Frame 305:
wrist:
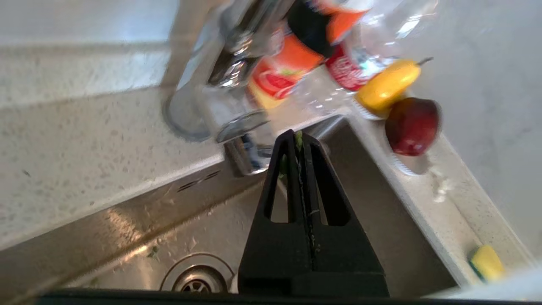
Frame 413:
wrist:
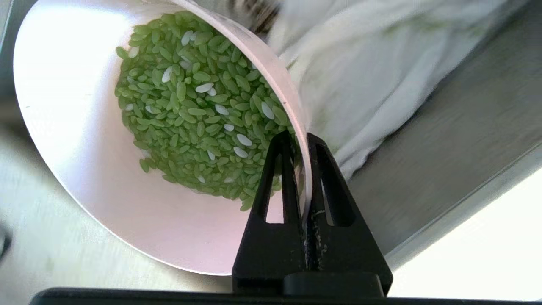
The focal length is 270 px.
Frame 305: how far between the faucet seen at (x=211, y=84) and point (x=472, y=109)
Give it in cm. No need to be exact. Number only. 42
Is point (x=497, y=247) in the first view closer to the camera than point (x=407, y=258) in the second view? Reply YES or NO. NO
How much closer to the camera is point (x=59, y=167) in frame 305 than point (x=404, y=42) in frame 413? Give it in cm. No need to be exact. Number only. 17
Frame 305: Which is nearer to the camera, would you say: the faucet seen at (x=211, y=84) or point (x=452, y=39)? faucet seen at (x=211, y=84)
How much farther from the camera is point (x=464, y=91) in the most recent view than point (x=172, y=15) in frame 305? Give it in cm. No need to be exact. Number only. 11
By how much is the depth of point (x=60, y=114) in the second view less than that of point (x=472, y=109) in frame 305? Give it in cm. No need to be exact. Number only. 26
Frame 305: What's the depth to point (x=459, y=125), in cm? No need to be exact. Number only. 44
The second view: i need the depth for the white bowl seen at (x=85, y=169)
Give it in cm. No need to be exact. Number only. 16
